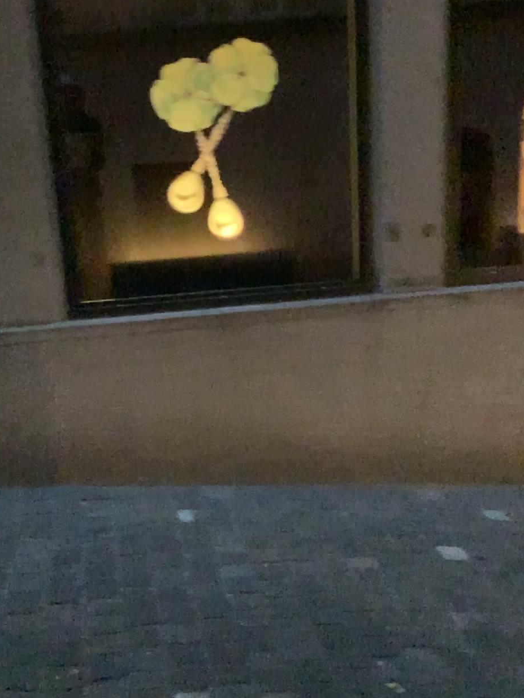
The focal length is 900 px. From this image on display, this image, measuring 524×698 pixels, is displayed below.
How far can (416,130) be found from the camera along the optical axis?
3.44 metres

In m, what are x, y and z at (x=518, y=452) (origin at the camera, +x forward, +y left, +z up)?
(3.80, -1.08, -0.43)

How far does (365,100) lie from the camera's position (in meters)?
3.41

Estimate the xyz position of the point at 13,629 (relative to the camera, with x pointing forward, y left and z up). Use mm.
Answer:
(2464, 684, -774)

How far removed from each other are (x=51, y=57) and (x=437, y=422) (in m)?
2.06

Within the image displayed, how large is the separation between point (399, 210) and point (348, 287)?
0.36m

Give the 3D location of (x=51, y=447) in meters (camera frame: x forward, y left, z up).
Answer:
(3.43, 0.81, -0.38)

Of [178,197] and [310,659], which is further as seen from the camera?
[178,197]

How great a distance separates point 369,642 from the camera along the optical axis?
256 centimetres

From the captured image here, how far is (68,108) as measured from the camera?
323 centimetres

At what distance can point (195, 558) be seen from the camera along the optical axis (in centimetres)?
297

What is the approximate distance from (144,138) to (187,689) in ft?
6.45

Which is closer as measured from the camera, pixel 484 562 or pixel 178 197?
pixel 484 562

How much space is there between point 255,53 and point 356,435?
157cm

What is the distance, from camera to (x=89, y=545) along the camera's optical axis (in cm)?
299

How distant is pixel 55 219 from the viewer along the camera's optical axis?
10.8ft

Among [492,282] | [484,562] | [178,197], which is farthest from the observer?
[492,282]

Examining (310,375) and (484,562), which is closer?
(484,562)

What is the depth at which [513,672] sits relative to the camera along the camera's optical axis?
247 centimetres

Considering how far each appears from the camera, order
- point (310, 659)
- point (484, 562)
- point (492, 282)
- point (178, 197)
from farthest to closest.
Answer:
point (492, 282), point (178, 197), point (484, 562), point (310, 659)

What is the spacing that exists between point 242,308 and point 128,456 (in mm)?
733

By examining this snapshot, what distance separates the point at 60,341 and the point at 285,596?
1274mm

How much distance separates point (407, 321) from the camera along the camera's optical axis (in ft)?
11.7
